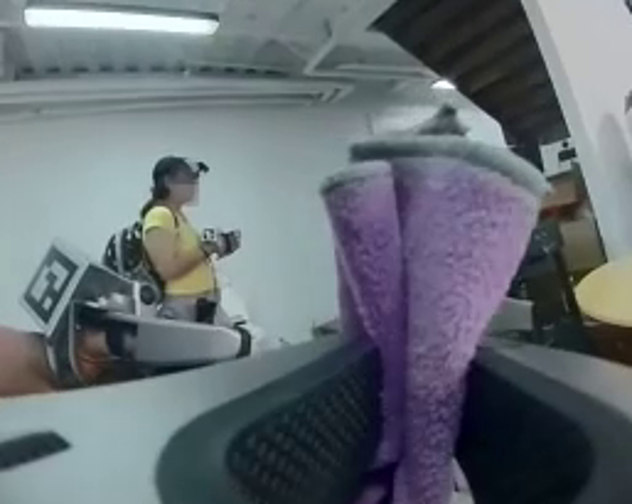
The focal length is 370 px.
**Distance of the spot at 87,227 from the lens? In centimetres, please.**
I'd estimate 299.8cm.

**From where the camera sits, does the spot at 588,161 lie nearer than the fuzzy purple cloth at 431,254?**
no

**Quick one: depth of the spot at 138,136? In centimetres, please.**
Looks like 321.3cm.

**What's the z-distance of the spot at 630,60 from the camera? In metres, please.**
Its depth is about 2.065m.

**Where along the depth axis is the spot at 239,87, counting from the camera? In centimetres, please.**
326.8cm, roughly.

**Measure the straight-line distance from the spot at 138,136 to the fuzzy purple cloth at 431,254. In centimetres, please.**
About 365.2cm, straight-line.

